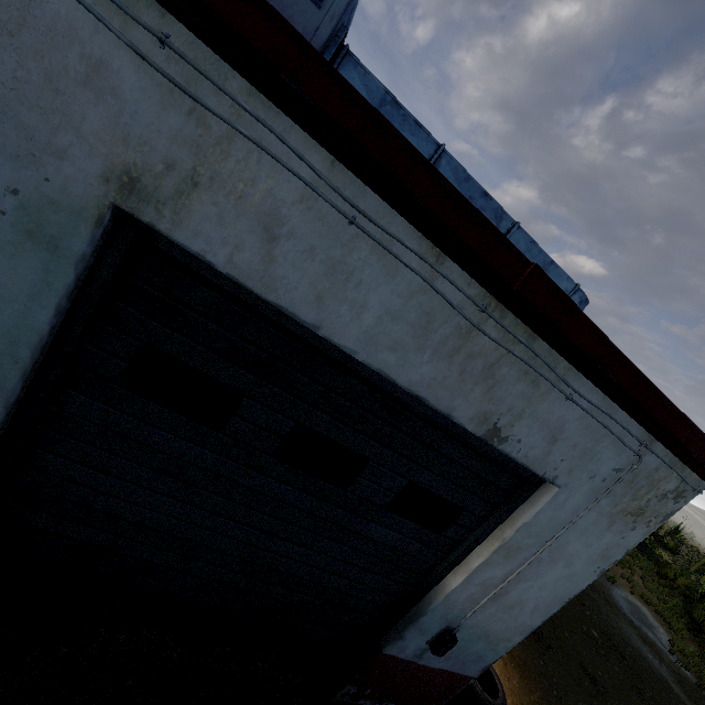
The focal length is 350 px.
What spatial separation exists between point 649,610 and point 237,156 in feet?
76.6

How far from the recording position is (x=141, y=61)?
57.8 inches

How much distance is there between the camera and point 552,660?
7.20m

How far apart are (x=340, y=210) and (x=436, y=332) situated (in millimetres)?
916

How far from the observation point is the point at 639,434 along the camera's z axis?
2832 mm

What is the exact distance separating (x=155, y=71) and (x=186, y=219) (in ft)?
1.93

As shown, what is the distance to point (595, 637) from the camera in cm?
960

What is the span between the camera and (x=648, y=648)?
11703mm

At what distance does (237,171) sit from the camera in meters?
1.68

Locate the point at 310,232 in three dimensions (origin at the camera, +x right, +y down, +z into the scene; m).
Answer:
(-0.22, -0.62, 1.84)

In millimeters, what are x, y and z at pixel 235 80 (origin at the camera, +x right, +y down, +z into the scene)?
(-514, -1189, 1543)

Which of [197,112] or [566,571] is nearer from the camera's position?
[197,112]

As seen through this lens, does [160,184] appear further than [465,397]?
No

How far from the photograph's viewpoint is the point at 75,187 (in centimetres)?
160

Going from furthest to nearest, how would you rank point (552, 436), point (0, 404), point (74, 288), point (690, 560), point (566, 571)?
point (690, 560) > point (566, 571) > point (552, 436) > point (0, 404) > point (74, 288)

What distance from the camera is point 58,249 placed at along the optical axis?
169 centimetres

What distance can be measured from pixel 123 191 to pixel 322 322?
1.13 meters

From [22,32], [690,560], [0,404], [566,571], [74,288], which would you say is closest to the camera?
[22,32]

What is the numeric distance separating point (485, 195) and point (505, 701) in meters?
5.69

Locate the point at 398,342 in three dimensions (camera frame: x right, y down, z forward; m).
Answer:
(0.28, -0.06, 2.17)

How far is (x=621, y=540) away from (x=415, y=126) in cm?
419

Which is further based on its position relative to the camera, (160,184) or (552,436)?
(552,436)

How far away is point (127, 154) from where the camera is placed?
1585 millimetres
